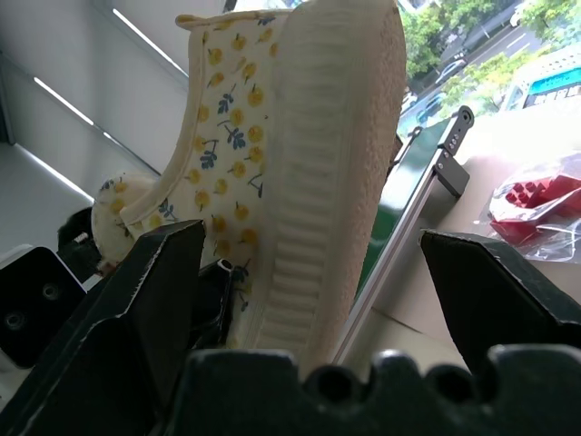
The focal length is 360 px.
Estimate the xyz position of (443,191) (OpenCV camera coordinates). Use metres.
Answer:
(0.248, -0.041, 0.575)

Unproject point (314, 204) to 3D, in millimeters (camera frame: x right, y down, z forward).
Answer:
(7, -3, 98)

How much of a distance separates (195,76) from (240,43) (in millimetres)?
24

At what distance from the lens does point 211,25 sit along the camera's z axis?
0.433 feet

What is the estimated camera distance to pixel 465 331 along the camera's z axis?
8.0cm

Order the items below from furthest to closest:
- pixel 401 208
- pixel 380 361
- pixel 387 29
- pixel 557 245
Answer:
pixel 401 208
pixel 557 245
pixel 387 29
pixel 380 361

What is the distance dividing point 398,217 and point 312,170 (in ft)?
1.404

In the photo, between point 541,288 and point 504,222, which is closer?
point 541,288

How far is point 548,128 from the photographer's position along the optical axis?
48.1 cm

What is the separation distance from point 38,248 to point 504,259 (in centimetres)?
17.4

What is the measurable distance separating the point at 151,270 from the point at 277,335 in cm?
5.4

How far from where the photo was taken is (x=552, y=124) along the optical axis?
1.572 feet

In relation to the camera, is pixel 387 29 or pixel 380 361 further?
pixel 387 29

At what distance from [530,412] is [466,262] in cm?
4.1

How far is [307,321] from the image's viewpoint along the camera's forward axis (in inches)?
4.20

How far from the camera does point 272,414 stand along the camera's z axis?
0.042 meters

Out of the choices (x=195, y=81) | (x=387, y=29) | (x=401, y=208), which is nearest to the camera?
(x=387, y=29)

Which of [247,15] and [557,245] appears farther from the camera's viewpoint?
[557,245]

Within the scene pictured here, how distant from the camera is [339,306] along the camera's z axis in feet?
0.351

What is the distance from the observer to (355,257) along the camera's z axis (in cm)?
10.6

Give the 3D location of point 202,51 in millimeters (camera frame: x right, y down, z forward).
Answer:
(-32, -62, 134)

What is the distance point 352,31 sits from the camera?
0.292 ft

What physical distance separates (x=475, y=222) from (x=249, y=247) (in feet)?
1.434
